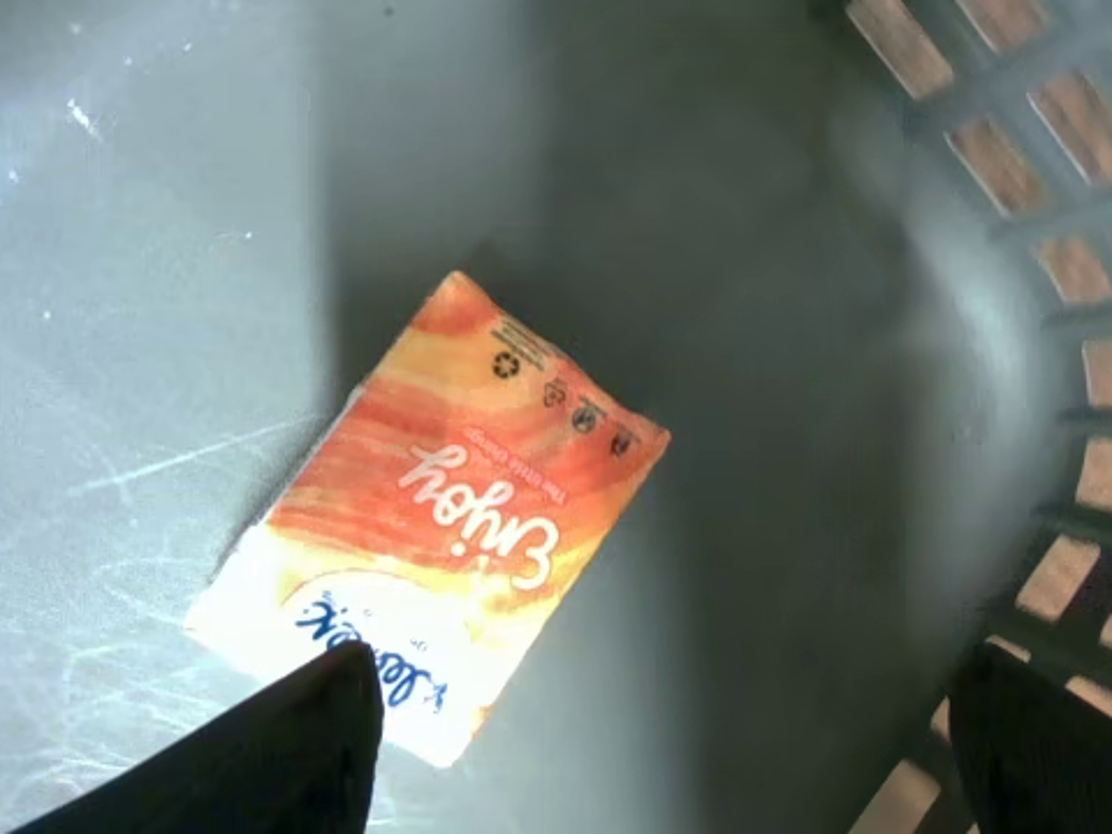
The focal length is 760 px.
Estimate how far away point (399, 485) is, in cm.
13.8
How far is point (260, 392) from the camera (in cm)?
13.9
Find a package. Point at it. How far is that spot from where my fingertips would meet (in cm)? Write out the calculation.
Where the fingertips would meet: pixel (653, 684), depth ≈ 9.5 cm
Package: pixel (415, 552), depth ≈ 13.9 cm
Ahead = object depth − fingertip depth = 13.9 − 9.5 = 4.4 cm
Right of the fingertips ≈ -4.4 cm
Down from the fingertips ≈ -0.9 cm
Distance = √(ahead² + right² + down²) = √(4.4² + (-4.4)² + (-0.9)²) = 6.3 cm
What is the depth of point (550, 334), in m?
0.155
